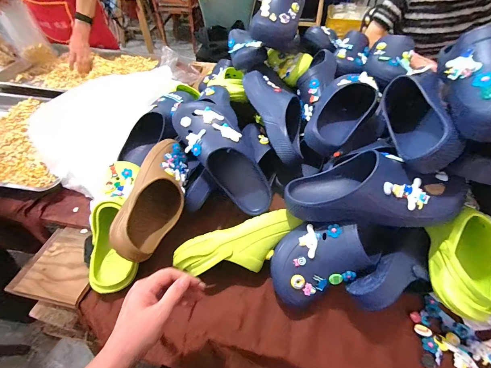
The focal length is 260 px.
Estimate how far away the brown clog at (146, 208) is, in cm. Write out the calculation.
Edges: (179, 144), (122, 257)
True size ≈ 26.5 cm
Size in the image = √((179 − 122)² + (257 − 144)²) = 127 px
Depth = focal length × true size ÷ size in the image = 260 × 26.5 ÷ 127 = 54.3 cm
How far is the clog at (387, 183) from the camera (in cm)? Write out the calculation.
Edges: (285, 187), (466, 195)
True size ≈ 32.3 cm
Size in the image = √((466 − 285)² + (195 − 187)²) = 181 px
Depth = focal length × true size ÷ size in the image = 260 × 32.3 ÷ 181 = 46.4 cm
